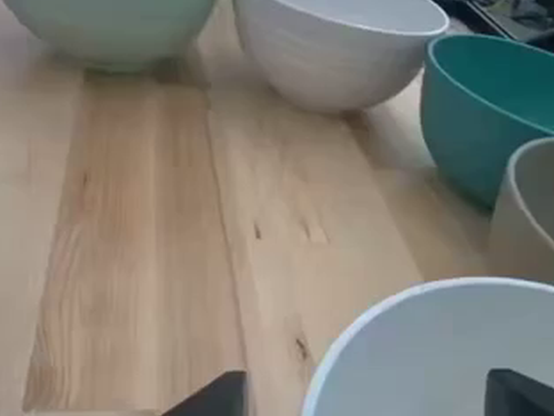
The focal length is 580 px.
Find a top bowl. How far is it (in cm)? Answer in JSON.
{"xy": [336, 27], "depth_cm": 33.1}
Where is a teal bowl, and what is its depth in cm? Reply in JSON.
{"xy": [510, 95], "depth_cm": 40.2}
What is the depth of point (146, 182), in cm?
29.8
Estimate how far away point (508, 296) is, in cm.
16.9
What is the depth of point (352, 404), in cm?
15.0
